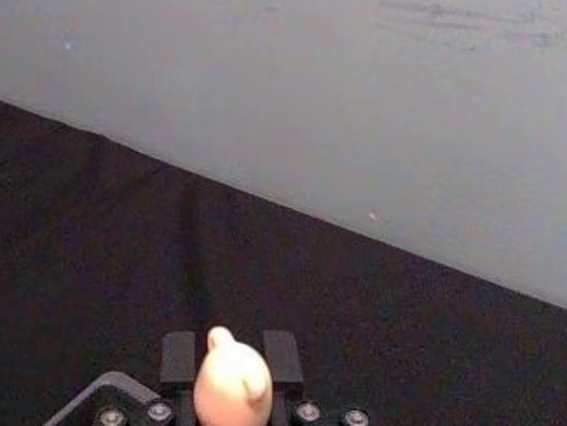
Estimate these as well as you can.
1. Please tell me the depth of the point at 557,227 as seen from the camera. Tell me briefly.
Looking through the camera, the point at 557,227 is about 41.4 centimeters away.
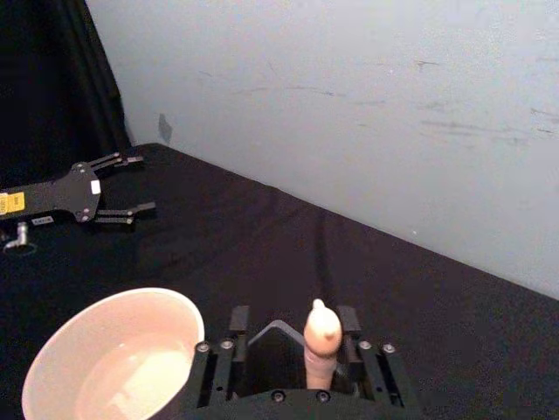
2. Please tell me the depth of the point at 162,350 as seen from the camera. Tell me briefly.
Looking through the camera, the point at 162,350 is about 32.4 centimeters away.
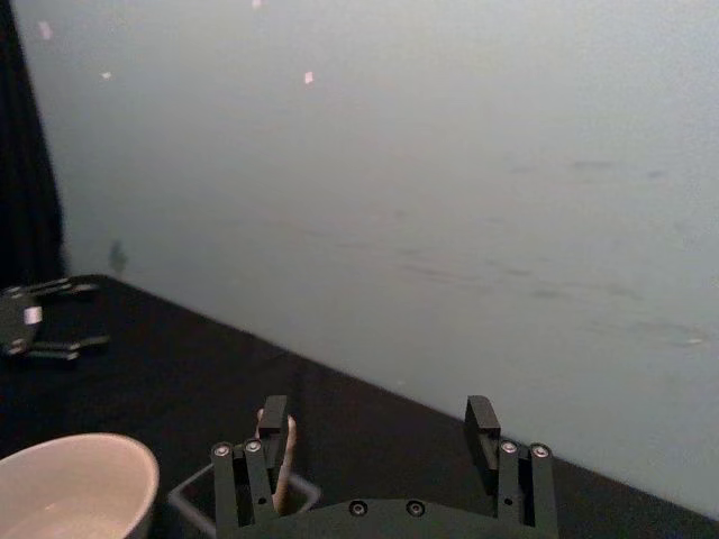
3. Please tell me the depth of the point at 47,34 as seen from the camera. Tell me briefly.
Looking through the camera, the point at 47,34 is about 78.2 centimeters away.
